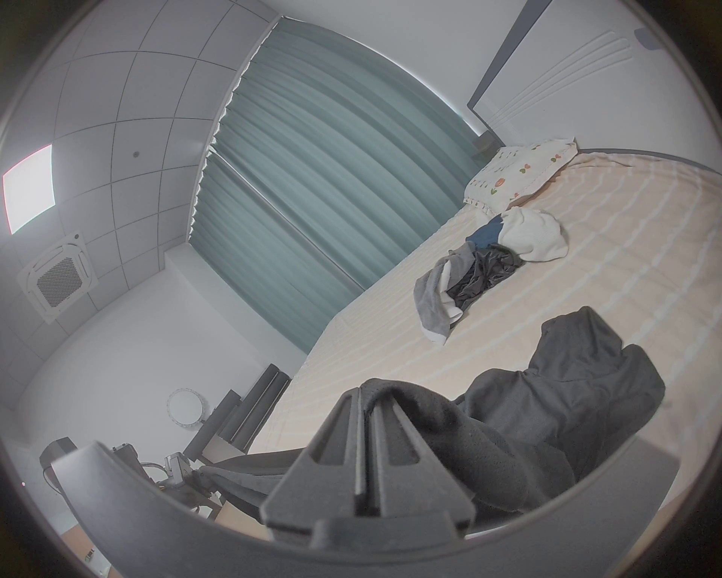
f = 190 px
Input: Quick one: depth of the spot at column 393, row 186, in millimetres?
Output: 1491 millimetres
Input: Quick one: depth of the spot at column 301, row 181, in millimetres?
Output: 1658 millimetres
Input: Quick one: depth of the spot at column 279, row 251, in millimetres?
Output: 2133 millimetres
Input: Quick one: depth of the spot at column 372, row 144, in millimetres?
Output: 1357 millimetres
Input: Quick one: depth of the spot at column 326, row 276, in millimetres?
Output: 2128 millimetres
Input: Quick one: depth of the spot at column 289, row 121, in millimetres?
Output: 1378 millimetres
